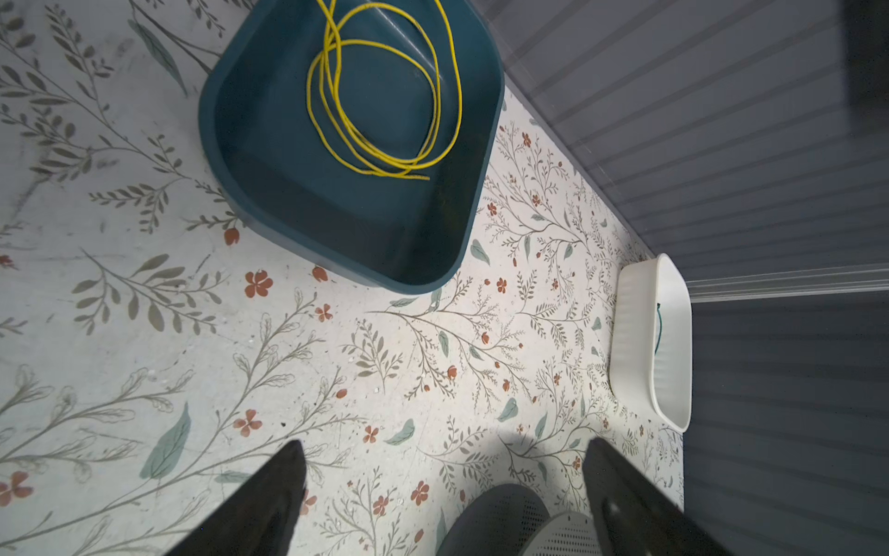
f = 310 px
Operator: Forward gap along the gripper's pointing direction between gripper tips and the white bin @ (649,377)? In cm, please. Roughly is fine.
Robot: Approximately 25 centimeters.
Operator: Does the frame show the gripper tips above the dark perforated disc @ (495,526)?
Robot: Yes.
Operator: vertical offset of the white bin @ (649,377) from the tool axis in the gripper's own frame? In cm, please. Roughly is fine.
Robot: It's 21 centimeters down in the gripper's frame.
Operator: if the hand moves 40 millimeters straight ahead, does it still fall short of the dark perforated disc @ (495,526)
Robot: Yes.
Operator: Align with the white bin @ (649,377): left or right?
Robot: Right, as far as I can tell.
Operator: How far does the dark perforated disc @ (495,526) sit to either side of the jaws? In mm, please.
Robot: Roughly 50 millimeters to the right.
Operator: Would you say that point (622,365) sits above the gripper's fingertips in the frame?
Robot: Yes.
